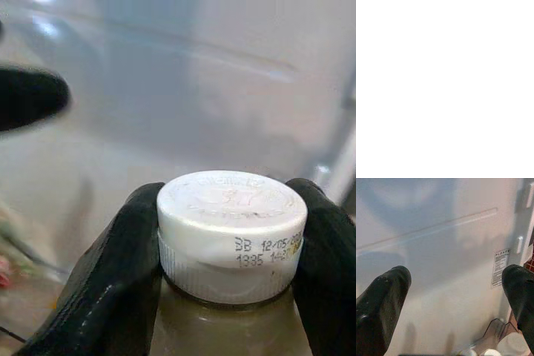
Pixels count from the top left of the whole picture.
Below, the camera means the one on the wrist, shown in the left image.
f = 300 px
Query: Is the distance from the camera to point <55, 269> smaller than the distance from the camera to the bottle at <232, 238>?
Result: nope
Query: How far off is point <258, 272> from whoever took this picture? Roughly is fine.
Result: I'd estimate 6 cm.
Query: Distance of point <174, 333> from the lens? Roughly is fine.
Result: Close to 7 cm.
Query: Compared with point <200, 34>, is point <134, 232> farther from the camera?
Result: nope
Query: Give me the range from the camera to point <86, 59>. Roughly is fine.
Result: It's roughly 22 cm from the lens.
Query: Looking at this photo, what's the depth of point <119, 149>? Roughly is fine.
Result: That's 26 cm.
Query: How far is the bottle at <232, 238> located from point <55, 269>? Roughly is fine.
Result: Just about 46 cm.
